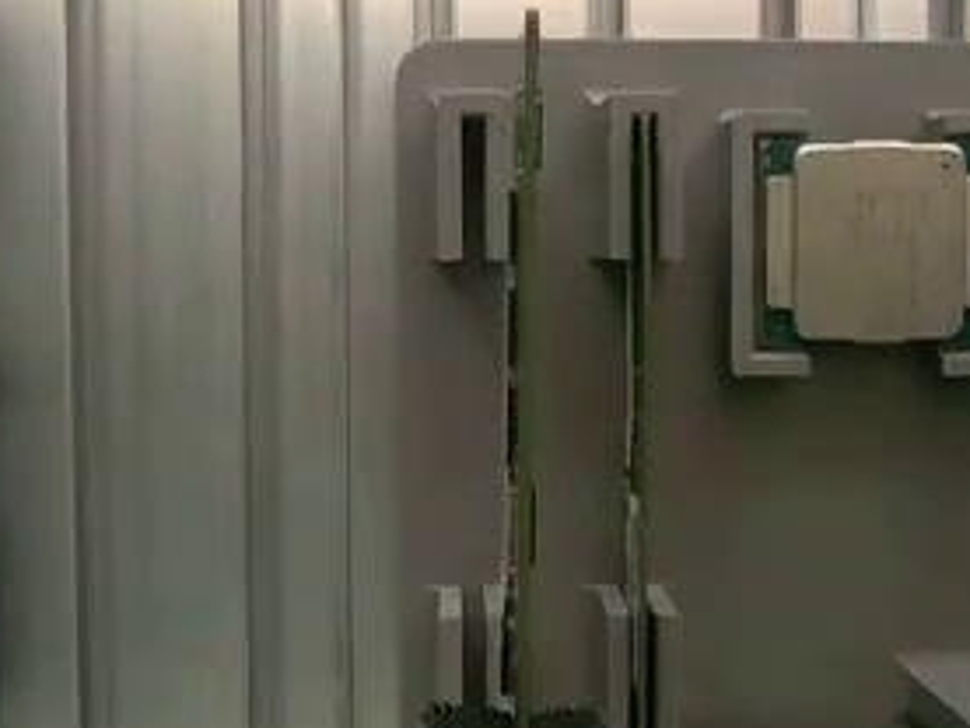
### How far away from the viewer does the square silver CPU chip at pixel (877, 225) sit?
roughly 300 mm

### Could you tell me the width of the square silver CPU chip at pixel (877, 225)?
roughly 38 mm

